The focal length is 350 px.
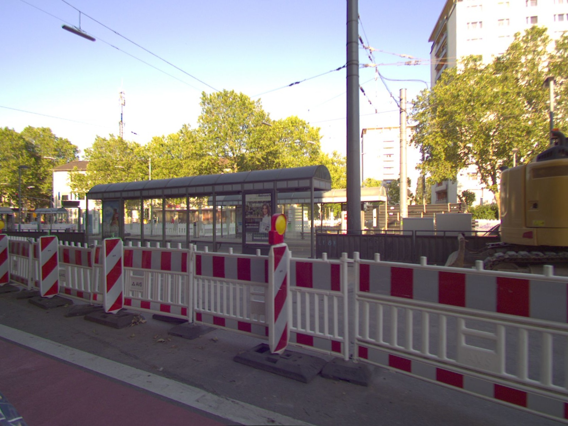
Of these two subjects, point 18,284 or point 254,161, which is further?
point 254,161

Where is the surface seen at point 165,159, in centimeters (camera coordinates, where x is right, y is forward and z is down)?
(-2071, 6103, -904)

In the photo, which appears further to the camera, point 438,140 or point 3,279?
point 438,140

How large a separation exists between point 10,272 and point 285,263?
6654mm

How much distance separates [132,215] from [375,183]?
228ft

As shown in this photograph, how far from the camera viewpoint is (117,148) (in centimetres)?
6019

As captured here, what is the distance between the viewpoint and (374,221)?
27091 millimetres

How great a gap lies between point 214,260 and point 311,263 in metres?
3.32

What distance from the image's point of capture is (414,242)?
9.61 meters

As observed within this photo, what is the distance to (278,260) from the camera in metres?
11.1

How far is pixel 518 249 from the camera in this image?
611cm

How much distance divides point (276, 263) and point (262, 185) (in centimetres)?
276

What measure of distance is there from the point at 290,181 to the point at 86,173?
59495mm

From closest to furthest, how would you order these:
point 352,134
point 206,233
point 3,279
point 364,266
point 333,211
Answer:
point 3,279, point 364,266, point 352,134, point 333,211, point 206,233

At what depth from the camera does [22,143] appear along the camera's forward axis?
245ft

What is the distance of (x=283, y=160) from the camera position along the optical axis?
46.0 metres

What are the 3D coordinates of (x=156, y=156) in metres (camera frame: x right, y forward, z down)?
(-23.44, 63.81, -10.14)

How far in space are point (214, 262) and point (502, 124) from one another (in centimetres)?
2947

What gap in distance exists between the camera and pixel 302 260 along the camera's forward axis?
10798 mm

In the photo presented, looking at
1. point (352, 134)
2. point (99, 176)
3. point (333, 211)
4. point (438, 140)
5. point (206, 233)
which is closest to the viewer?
point (352, 134)

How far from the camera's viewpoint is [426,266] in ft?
30.4

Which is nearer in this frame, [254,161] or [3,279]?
[3,279]

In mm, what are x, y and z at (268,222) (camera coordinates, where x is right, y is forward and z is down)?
(-533, 11760, 288)
